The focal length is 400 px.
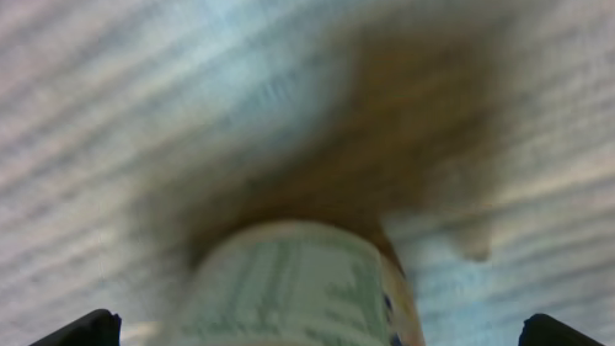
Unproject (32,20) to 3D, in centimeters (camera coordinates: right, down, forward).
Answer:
(-6.8, -3.8, 10.3)

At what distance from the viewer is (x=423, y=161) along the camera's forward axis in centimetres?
10.3

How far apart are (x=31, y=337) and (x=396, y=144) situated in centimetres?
13.5

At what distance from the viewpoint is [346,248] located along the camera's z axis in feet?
0.322

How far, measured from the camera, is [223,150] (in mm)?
108

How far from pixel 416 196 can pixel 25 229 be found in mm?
115

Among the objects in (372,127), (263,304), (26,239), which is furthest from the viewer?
(26,239)

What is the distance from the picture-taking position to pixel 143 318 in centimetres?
12.8

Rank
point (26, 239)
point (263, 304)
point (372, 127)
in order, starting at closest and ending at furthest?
point (263, 304) < point (372, 127) < point (26, 239)

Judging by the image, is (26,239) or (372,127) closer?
(372,127)

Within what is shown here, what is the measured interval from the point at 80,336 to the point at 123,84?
61mm

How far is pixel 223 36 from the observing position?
0.099m

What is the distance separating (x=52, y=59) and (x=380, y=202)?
0.092 metres

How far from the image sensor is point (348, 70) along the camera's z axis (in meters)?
0.098

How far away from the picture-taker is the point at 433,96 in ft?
0.320

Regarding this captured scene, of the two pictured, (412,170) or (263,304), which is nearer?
(263,304)

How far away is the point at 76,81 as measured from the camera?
0.350 ft

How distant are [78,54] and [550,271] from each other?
0.140 meters

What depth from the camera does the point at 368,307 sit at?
8.2 cm

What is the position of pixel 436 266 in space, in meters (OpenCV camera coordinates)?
(0.037, 0.027, 0.112)

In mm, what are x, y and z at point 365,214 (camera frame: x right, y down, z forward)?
(16, 12, 109)
